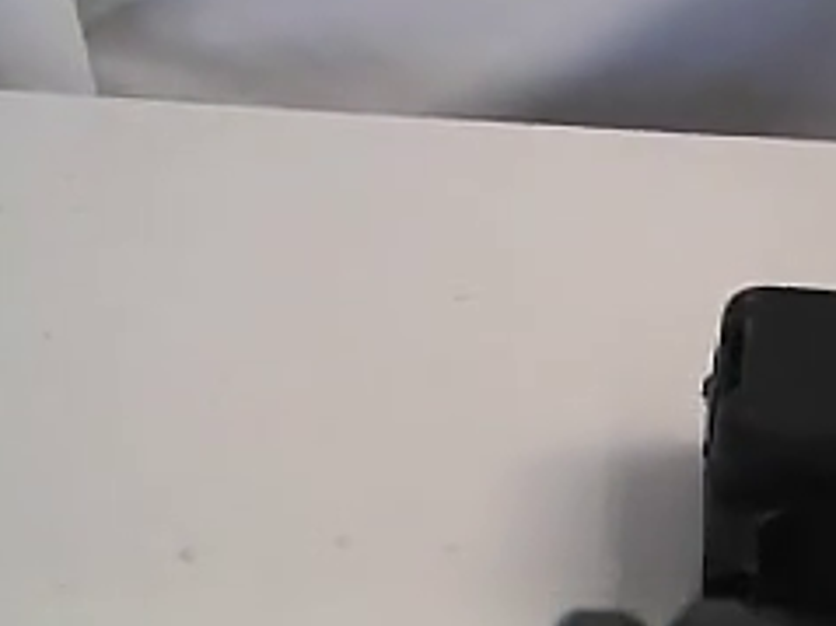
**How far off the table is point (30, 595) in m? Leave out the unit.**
0.000

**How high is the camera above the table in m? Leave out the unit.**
0.297

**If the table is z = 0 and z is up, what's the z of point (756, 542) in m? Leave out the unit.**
0.034

